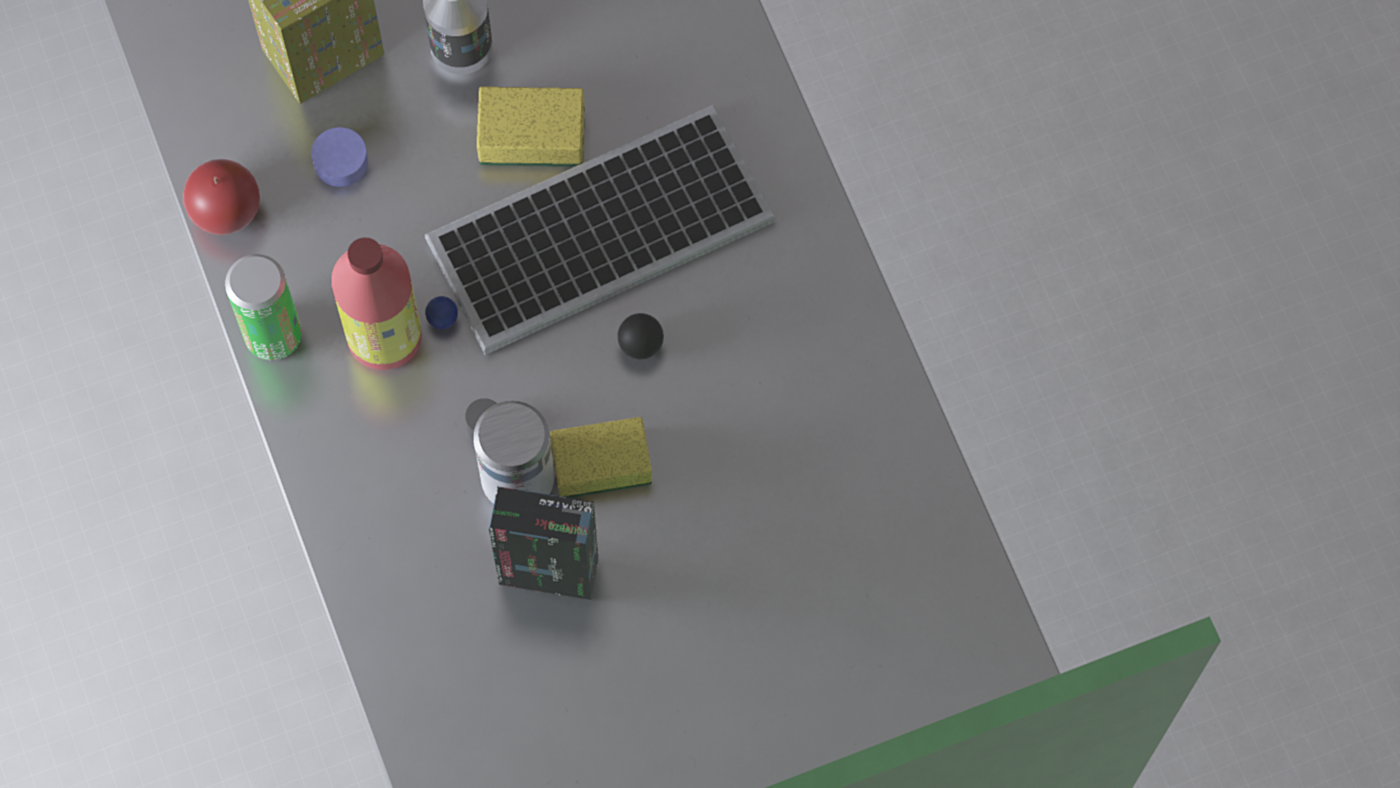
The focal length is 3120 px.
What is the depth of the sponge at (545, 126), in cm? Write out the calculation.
True span: about 9.8 cm
Edges: (478, 125), (583, 127)
Apparent span = sqrt((583 - 478)^2 + (127 - 125)^2) = 105 px
Distance = focal length * true span / apparent span = 3120 * 9.8 / 105 = 291.2 cm
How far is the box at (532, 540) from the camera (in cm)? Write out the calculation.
True span: about 9.5 cm
Edges: (489, 534), (597, 551)
Apparent span = sqrt((597 - 489)^2 + (551 - 534)^2) = 109 px
Distance = focal length * true span / apparent span = 3120 * 9.5 / 109 = 271.9 cm
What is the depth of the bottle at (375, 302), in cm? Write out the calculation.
True span: about 6.8 cm
Edges: (339, 312), (413, 293)
Apparent span = sqrt((413 - 339)^2 + (312 - 293)^2) = 76 px
Distance = focal length * true span / apparent span = 3120 * 6.8 / 76 = 279.2 cm
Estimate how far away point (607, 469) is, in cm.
280.4
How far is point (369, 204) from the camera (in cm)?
292.8
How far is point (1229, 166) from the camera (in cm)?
384.1
